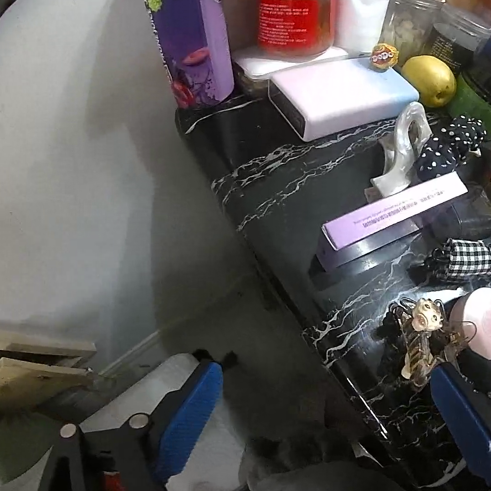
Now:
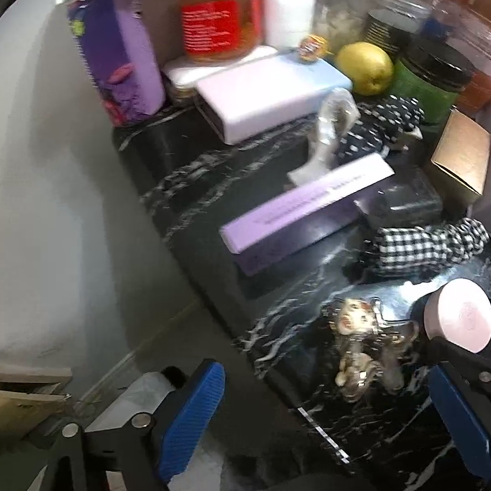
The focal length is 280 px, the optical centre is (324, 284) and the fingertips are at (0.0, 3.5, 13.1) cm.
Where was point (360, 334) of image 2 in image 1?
[429, 331]
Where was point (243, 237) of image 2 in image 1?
[344, 236]
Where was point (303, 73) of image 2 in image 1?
[375, 79]
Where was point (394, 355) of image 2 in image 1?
[454, 352]
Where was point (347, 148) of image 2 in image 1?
[428, 163]
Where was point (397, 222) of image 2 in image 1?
[461, 234]
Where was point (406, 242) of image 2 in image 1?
[470, 253]
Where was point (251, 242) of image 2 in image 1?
[351, 242]
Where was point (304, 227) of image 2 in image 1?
[390, 231]
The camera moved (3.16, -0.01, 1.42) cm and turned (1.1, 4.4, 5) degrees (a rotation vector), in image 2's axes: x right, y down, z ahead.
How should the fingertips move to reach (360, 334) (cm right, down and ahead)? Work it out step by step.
Match in image 1: (429, 331)
Lens distortion: too large to triangulate
Estimated depth ≈ 13.6 cm
Right of the camera = (x - centre x) × depth / focal length = (360 - 324) × 13.6 / 280 = 1.7 cm
Down from the camera = (y - centre y) × depth / focal length = (334 - 284) × 13.6 / 280 = 2.4 cm
Offset = (right, down, depth) - fingertips = (1.7, 2.4, 13.6) - (0.0, 3.5, 13.1) = (1.7, -1.1, 0.5) cm
Between the fingers? maybe
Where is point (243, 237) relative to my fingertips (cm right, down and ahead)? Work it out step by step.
Match in image 1: (344, 236)
Lens distortion: small
Corrected for the turn = (344, 236) rotated by (-1.1, -4.4, -5) degrees = (318, 241)
Shift in x = 318 - 243 = 75 px
Pixels from centre = 318 - 324 = -6 px
Depth = (focal length × move right - pixels from centre × move ahead) / shift = (280 × 3.16 - (-6) × 1.42) / 75 = (884.8 - (-8.52)) / 75 = 893.32 / 75 = 11.9 cm
Right of the camera ≈ -3.6 cm
Down from the camera ≈ -2.1 cm
Offset = (right, down, depth) - fingertips = (-3.6, -2.1, 11.9) - (0.0, 3.5, 13.1) = (-3.6, -5.6, -1.2) cm
Between the fingers? no
